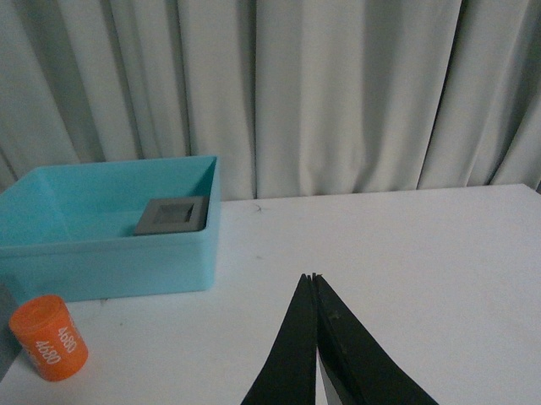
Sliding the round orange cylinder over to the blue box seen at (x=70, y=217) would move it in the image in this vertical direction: up.
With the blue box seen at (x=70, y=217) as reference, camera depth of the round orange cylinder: closer.
